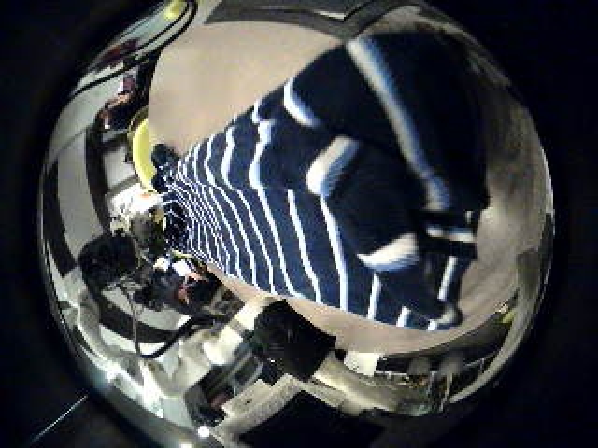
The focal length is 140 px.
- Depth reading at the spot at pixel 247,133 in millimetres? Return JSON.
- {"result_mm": 57}
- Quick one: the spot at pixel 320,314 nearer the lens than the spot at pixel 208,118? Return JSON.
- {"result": false}
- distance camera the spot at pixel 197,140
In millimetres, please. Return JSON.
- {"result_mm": 151}
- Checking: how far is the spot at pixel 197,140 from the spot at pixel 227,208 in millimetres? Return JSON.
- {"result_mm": 107}
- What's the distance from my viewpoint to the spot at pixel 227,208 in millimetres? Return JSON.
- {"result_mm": 160}
